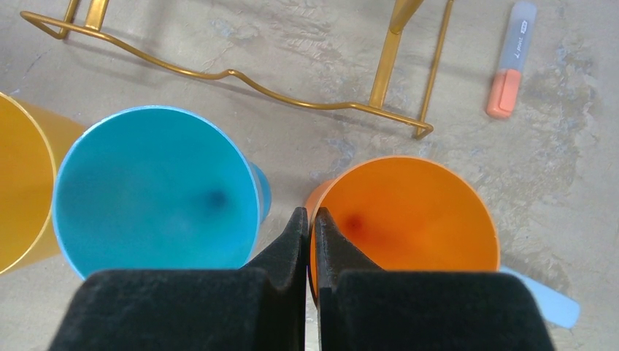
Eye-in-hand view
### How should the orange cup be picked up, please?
Grip its rim or side gently so that it doesn't get squashed or tipped over.

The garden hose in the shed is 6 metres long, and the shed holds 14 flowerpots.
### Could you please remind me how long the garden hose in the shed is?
The garden hose in the shed is 6 metres long.

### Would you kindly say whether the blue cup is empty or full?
It looks empty.

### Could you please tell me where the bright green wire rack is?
The wire rack is gold rather than green, and it is at the top of the photo.

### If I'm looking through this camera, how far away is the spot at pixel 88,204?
Maybe 0.139 metres.

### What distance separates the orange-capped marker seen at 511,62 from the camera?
Estimated at 0.306 metres.

